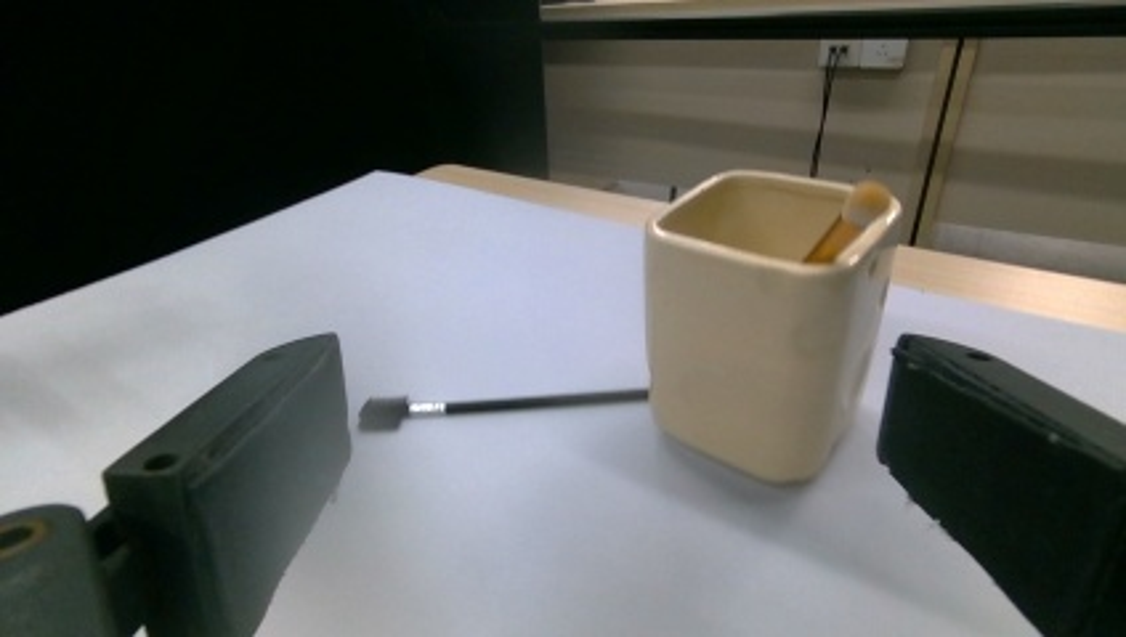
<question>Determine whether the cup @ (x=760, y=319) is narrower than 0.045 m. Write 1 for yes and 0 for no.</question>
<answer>0</answer>
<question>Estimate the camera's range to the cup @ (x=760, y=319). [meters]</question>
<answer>Maybe 0.206 m.</answer>
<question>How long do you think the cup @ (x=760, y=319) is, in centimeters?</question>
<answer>About 13.2 cm, I think.</answer>
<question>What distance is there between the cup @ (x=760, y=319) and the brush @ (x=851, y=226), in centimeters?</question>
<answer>Estimated: 5.4 cm.</answer>
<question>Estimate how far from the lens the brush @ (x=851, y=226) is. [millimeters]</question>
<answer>The depth is 218 mm.</answer>
